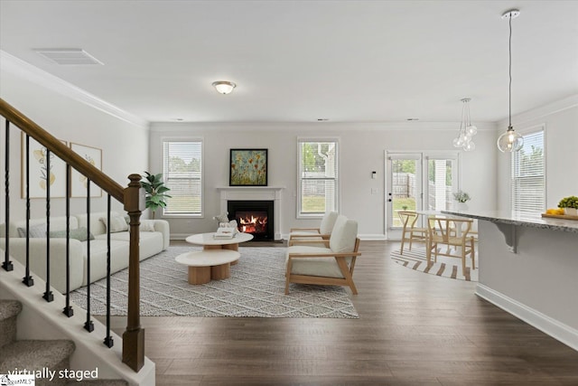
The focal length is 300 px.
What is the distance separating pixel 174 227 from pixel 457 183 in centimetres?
704

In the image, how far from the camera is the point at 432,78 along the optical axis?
4.45 m

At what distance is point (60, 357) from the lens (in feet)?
5.02

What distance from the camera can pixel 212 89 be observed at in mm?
4965

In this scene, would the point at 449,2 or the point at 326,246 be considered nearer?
the point at 449,2

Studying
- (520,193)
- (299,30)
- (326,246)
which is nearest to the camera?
(299,30)

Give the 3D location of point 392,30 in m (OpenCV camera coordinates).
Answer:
(1.07, -1.68, 3.12)

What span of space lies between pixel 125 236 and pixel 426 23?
5.05m

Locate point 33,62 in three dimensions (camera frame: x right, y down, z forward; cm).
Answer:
(-331, -169, 393)

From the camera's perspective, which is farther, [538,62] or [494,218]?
[538,62]

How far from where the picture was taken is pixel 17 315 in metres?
1.65

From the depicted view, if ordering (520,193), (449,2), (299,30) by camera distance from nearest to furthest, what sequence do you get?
(449,2)
(299,30)
(520,193)

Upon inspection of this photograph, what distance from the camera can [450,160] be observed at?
24.2 ft

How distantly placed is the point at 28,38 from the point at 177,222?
486cm

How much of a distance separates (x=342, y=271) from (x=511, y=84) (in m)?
4.02

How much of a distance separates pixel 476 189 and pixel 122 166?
321 inches

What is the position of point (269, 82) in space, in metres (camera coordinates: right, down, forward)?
(-0.30, -1.70, 4.66)

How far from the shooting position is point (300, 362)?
7.15 ft

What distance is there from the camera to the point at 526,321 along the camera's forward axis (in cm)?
285

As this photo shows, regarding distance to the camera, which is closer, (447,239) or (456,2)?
(456,2)

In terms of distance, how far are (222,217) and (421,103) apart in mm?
4274

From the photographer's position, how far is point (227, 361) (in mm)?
2199

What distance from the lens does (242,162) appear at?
747 cm
